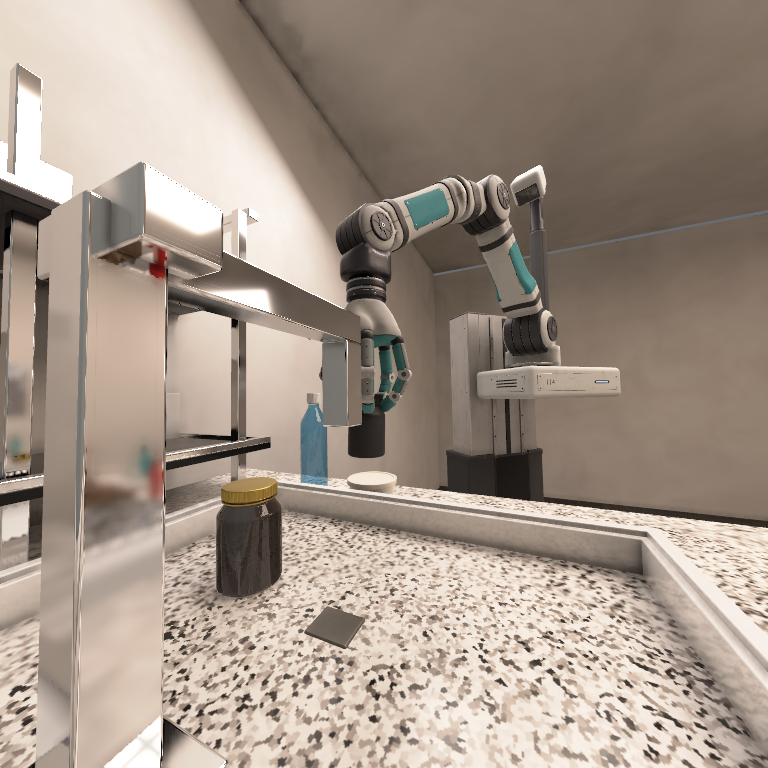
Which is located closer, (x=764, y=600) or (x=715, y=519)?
(x=764, y=600)

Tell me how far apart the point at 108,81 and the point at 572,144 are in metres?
2.222

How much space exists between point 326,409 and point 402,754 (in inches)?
9.31

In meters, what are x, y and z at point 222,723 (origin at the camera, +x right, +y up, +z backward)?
(-0.104, -0.219, -0.192)

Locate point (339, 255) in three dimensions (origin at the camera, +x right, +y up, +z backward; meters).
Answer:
(-0.255, 0.736, -1.705)

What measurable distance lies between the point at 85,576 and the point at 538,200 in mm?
1310

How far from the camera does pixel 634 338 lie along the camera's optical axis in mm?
2884

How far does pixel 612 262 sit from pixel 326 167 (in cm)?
293.2

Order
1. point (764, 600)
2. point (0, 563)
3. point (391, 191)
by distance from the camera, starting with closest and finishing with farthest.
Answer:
point (764, 600) → point (0, 563) → point (391, 191)

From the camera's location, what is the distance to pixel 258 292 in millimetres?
191

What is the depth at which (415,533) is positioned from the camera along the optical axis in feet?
1.483

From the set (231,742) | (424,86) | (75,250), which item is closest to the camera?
(75,250)

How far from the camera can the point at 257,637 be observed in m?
0.261

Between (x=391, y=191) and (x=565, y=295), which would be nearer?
(x=391, y=191)

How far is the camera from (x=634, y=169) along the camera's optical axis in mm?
2011

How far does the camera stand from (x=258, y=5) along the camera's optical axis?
1136 millimetres

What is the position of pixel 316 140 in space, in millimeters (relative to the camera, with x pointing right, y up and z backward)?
(-350, 1261, -1540)

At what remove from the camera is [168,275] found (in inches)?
5.59

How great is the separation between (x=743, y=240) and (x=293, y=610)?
4.222 meters

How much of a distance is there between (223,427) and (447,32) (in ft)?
5.929

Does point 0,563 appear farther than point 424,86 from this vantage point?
No

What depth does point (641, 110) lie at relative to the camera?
5.217 feet

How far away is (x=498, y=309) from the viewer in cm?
340.6
